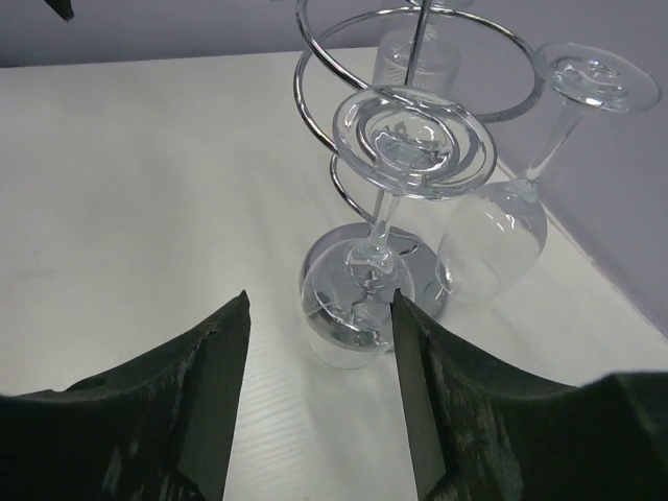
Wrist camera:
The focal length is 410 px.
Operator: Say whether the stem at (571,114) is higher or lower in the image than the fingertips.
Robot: Higher
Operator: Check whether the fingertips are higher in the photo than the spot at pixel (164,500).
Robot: Yep
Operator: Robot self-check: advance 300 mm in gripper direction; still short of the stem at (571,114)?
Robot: Nope
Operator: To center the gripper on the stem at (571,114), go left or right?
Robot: Right
